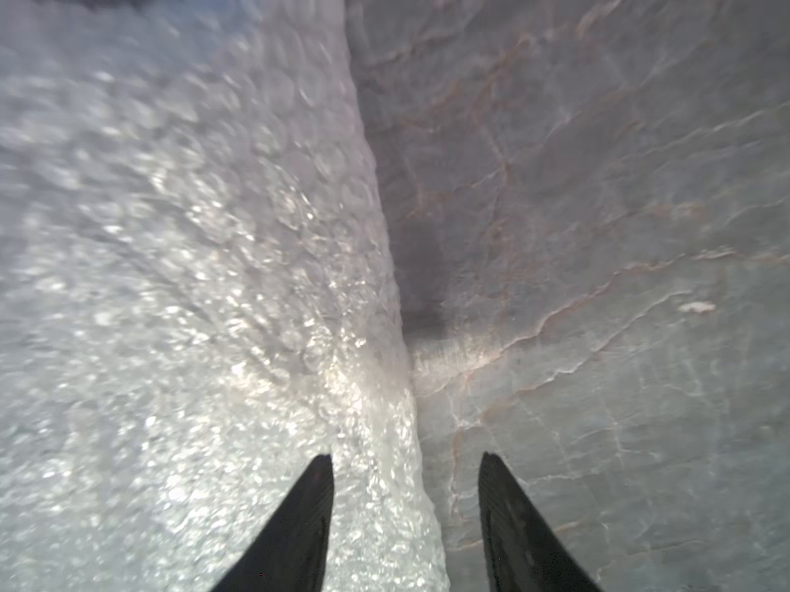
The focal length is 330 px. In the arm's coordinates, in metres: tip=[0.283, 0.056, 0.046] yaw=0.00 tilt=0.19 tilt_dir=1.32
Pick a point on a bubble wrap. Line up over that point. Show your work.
Bubble wrap: pixel (165, 344)
Where the gripper would land: (401, 398)
Error right in the picture ≈ -0.086 m
Error up in the picture ≈ 0.023 m
Picture right, in the arm's axes = (cos(yaw), sin(yaw)) = (cos(0.00), sin(0.00)) = (1.000, 0.000)
Picture up, in the arm's axes = (-sin(yaw), cos(yaw)) = (0.000, 1.000)
Move = error right * picture right + error up * picture up = -0.086 * (1.000, 0.000) + 0.023 * (0.000, 1.000) = (-0.086, 0.023) m
Goal = tip + move = (0.283, 0.056) + (-0.086, 0.023) = (0.197, 0.079) m
Distance to move = sqrt((-0.086)^2 + 0.023^2) = 0.089 m
Already lined up (within 0.02 m)? 0.089 >= 0.02, so no
